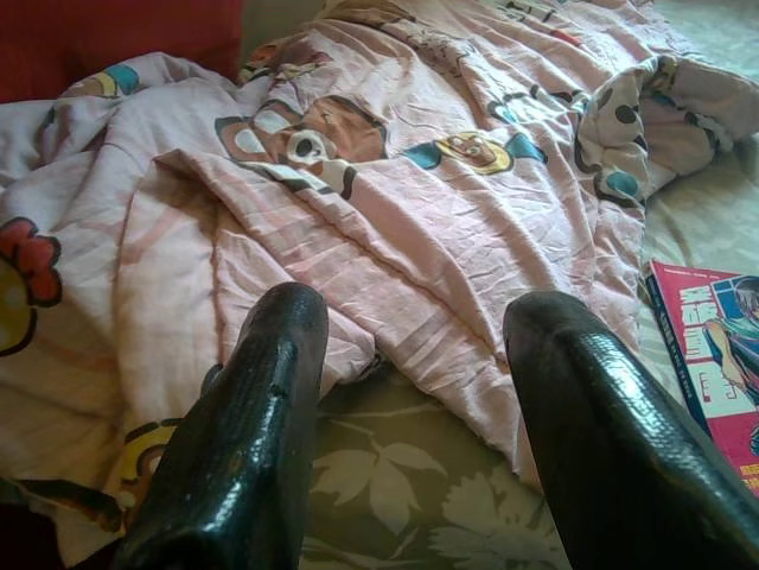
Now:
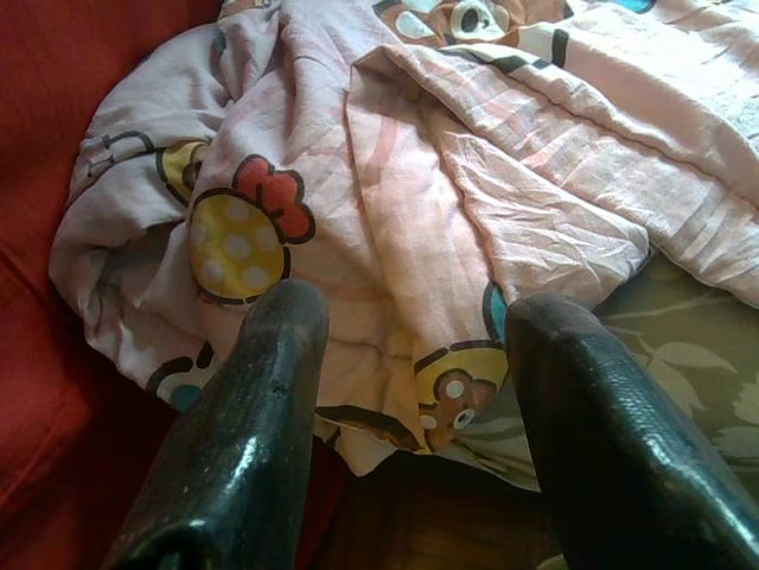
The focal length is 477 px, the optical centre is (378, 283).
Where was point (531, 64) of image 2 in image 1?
[316, 189]
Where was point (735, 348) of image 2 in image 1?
[447, 453]
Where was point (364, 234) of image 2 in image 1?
[111, 306]
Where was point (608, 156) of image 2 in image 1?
[360, 272]
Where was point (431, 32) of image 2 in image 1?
[262, 150]
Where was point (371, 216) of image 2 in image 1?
[120, 291]
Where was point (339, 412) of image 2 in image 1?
[51, 487]
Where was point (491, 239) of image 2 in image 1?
[228, 326]
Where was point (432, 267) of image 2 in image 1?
[161, 344]
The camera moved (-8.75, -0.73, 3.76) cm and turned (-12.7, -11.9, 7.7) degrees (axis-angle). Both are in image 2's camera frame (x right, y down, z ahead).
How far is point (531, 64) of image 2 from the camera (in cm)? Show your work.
In image 1: (316, 189)
Lens distortion: small
Without the rotation = (316, 189) rotated by (12.7, 11.9, -7.7) degrees = (395, 77)
Disparity in x = 395 - 531 = -136 px
Pixels from centre = 395 - 378 = 17 px
Depth = (focal length · move right - pixels from centre · move ahead) / disparity = (477 · (-8.75) - 17 · 3.76) / (-136) = (-4173.75 - 63.92) / (-136) = -4237.67 / (-136) = 31.2 cm
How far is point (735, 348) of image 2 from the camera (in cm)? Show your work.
In image 1: (447, 453)
Lens distortion: too large to triangulate
Estimated depth ≈ 27.1 cm
